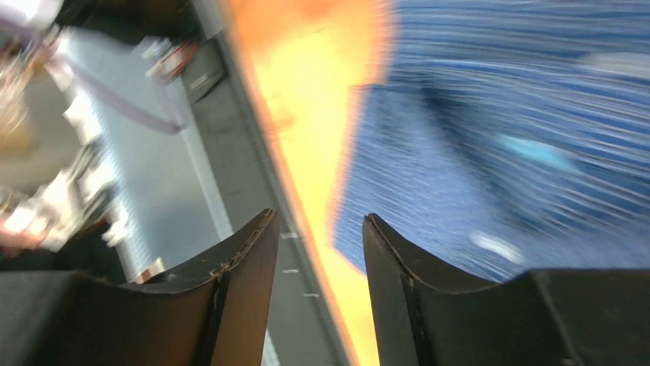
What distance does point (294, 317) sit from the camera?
39.5 centimetres

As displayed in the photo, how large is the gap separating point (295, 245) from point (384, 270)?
0.930 feet

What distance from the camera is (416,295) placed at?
0.066 metres

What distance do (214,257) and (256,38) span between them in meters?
0.315

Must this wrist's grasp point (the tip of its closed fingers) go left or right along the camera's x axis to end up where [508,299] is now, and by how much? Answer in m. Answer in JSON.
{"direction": "right", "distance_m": 0.023}

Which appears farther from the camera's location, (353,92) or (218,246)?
(353,92)

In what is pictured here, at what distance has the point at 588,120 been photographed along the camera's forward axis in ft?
0.621

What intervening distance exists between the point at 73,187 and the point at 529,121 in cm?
98.8

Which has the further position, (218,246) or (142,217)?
(142,217)

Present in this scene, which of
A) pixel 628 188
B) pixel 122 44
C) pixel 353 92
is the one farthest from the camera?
pixel 122 44

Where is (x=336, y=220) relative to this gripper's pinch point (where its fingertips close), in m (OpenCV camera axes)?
(0.016, 0.021, 0.179)

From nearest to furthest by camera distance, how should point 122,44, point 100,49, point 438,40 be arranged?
point 438,40 < point 122,44 < point 100,49

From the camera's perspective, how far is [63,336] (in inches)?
1.30

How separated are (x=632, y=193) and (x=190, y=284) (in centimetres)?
23.4

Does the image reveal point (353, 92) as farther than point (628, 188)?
Yes

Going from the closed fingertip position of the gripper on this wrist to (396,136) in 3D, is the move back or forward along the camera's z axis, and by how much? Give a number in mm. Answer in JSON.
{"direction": "forward", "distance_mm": 120}

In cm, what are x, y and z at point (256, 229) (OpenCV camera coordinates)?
(-2.3, 1.7, 11.8)

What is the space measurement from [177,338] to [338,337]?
336 mm

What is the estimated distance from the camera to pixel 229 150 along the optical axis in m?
0.415

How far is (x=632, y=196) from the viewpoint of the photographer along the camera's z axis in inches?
7.22

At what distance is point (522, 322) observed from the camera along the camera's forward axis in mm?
37

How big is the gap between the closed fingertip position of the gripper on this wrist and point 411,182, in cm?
14.2

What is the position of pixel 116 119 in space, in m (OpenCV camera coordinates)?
(-0.396, -0.121, 0.627)

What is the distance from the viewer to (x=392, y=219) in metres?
0.286

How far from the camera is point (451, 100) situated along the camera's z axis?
0.236m

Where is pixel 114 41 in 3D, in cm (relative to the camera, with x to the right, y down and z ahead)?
(-22.5, -15.2, 35.2)

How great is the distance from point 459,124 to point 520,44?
0.199 feet
